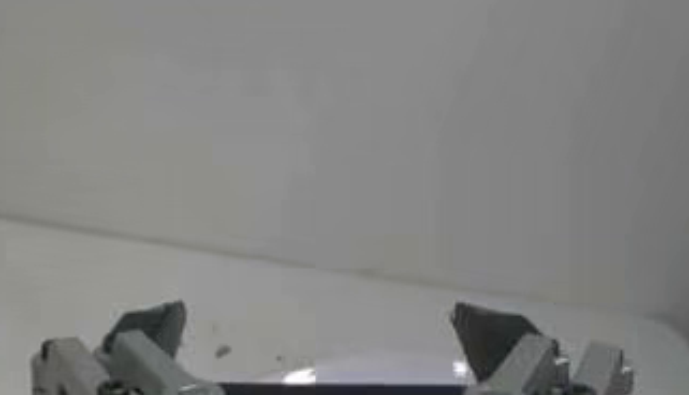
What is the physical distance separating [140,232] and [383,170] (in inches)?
8.82

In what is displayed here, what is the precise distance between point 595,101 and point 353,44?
19.4 cm

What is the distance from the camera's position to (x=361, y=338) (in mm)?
518

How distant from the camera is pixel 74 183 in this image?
0.61 meters

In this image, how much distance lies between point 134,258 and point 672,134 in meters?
0.44

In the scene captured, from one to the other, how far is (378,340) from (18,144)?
359 mm

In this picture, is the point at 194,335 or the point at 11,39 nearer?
the point at 194,335

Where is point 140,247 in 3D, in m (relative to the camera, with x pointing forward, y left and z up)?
(0.609, 0.180, -0.044)

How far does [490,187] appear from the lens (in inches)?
23.14

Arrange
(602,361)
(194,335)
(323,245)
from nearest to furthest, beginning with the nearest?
(602,361)
(194,335)
(323,245)

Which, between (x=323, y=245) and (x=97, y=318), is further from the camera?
(x=323, y=245)

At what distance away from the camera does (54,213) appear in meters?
0.62

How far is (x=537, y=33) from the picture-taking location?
543mm

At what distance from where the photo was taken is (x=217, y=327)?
0.50 meters

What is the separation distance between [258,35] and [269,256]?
0.19 m

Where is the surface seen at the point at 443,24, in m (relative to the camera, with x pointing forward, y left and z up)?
(0.545, -0.075, 0.134)

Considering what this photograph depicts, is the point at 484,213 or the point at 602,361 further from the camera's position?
the point at 484,213

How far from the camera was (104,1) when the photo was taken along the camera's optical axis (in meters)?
0.56

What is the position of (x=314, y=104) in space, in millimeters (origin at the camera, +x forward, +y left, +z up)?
(573, 26, 77)

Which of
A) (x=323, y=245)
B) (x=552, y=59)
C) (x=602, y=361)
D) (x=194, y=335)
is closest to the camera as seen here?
(x=602, y=361)

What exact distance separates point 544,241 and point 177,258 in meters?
0.31

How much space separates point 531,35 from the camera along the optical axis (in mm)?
544

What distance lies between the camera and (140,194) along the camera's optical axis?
0.61 m
